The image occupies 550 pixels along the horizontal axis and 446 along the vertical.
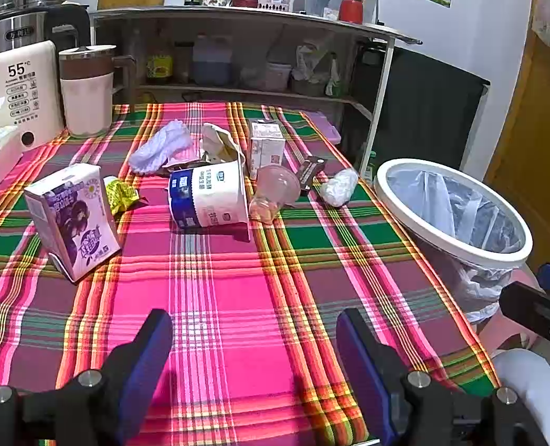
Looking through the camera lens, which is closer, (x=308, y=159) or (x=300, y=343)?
(x=300, y=343)

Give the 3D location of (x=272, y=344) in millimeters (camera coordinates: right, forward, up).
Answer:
(-1, 189, -75)

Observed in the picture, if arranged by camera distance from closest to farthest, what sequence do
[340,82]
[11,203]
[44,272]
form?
[44,272], [11,203], [340,82]

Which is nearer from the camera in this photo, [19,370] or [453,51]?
[19,370]

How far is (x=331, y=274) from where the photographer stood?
0.250 m

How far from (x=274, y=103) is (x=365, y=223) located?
1115 mm

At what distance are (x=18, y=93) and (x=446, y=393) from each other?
20.56 inches

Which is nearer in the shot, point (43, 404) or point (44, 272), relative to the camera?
point (43, 404)

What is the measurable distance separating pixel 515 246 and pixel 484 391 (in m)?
0.276

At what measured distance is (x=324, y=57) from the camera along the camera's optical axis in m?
1.208

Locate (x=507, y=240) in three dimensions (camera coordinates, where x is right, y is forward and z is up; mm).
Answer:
(344, 387, -24)

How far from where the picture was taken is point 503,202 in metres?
0.409

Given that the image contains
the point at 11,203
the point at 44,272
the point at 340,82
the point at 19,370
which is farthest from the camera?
the point at 340,82

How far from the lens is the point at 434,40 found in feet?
4.243

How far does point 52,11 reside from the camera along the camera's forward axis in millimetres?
323

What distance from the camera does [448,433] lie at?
0.054 m

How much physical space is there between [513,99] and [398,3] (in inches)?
29.87

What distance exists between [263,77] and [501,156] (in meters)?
1.285

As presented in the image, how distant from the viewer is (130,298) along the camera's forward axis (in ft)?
0.654

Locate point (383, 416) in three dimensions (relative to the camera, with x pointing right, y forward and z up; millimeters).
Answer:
(28, 68, -48)

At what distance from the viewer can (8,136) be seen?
0.298 metres

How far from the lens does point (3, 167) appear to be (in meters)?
0.295

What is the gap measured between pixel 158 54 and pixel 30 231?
1133mm
